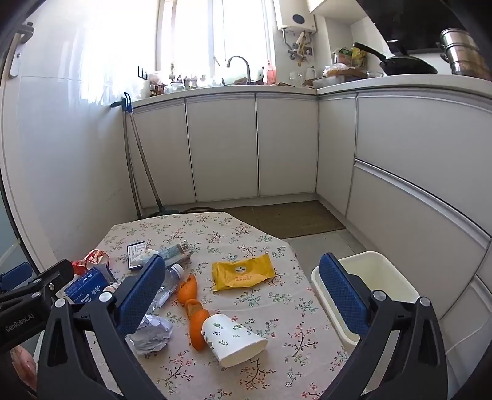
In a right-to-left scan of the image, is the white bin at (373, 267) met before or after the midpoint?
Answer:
Before
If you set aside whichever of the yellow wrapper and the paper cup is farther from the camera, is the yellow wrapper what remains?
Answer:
No
